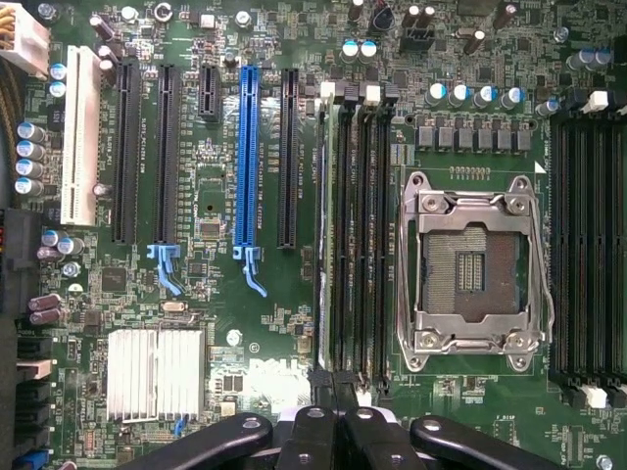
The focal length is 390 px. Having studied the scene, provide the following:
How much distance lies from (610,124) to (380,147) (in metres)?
0.125

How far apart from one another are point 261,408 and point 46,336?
0.115m

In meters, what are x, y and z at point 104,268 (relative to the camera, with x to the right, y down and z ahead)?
(-0.106, 0.015, 0.195)

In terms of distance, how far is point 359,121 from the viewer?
201 millimetres

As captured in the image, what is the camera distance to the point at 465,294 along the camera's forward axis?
200mm

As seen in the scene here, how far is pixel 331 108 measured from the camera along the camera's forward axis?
0.585ft

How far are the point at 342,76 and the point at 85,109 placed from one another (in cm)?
12.9

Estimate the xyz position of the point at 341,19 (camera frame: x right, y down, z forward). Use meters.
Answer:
(0.015, -0.118, 0.204)

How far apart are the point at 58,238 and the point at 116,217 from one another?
1.21 inches

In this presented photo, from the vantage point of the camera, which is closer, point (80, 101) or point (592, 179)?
point (80, 101)

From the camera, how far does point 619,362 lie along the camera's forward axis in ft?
0.664

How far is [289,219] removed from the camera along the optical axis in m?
0.195

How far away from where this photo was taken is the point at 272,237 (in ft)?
0.655

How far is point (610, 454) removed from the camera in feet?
0.669

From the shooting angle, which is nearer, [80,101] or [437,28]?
[80,101]

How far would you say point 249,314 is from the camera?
0.649ft

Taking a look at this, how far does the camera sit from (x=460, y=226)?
196 millimetres

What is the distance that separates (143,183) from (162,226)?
2.6 cm

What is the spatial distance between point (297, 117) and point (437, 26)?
9.2cm

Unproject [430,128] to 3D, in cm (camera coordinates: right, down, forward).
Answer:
(6.1, -5.8, 20.0)
